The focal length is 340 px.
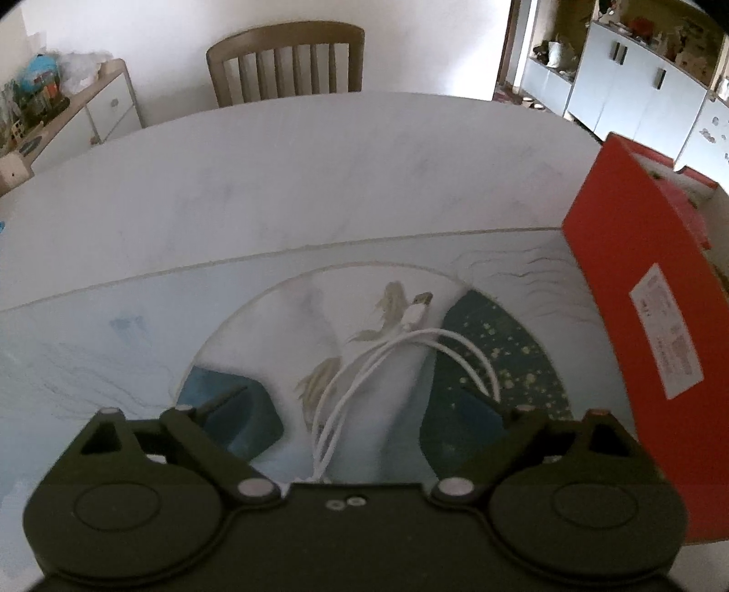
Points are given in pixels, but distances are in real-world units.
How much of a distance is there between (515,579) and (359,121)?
415mm

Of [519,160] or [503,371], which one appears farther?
[519,160]

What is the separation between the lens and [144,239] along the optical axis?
0.832 feet

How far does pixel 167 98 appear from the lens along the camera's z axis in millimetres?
834

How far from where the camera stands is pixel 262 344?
203 millimetres

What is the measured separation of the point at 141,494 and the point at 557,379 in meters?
0.221

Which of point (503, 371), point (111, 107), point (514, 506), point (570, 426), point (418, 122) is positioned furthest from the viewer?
point (111, 107)

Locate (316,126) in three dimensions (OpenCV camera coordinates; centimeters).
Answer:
(-4.8, -21.0, 34.7)

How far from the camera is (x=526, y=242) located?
0.253 metres

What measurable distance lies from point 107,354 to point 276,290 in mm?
137

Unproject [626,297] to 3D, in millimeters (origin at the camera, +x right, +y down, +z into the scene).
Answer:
(186, -9, 182)

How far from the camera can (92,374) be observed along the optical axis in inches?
7.28

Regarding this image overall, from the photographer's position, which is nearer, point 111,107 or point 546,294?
point 546,294

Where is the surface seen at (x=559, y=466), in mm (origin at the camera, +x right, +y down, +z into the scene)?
(45, 35, 60)

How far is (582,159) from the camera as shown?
34.9 centimetres

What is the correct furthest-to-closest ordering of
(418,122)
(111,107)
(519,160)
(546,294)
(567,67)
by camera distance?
1. (567,67)
2. (111,107)
3. (418,122)
4. (519,160)
5. (546,294)

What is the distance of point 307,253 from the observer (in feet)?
0.794

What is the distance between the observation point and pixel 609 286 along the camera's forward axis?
0.201 meters

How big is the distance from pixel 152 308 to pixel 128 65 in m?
1.083

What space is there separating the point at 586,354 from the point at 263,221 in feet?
0.873

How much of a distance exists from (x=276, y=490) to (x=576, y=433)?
79mm

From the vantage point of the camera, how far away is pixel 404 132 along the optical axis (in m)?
0.343
